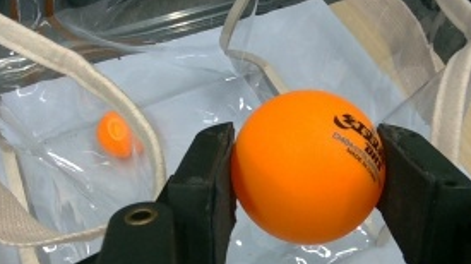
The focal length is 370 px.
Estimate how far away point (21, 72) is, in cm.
33.3
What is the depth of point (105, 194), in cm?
30.0
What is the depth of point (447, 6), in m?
0.17
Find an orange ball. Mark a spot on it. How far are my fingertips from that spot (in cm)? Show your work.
Where the fingertips would meet: pixel (304, 160), depth ≈ 11.2 cm
Orange ball: pixel (309, 165), depth ≈ 8.0 cm
Ahead = object depth − fingertip depth = 8.0 − 11.2 = -3.2 cm
Right of the fingertips ≈ -0.2 cm
Down from the fingertips ≈ -0.1 cm
Total distance = √(ahead² + right² + down²) = √((-3.2)² + (-0.2)² + (-0.1)²) = 3.2 cm
